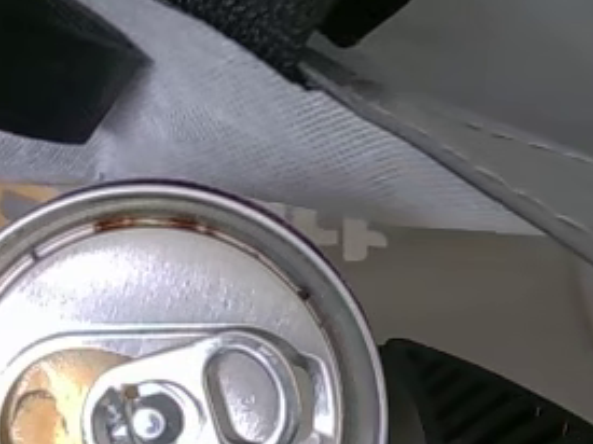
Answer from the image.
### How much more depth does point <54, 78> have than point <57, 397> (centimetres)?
~5.9 centimeters.

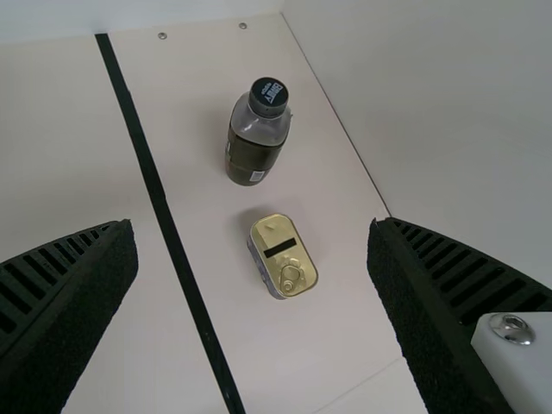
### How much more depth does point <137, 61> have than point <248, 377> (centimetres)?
~12.4 centimeters.

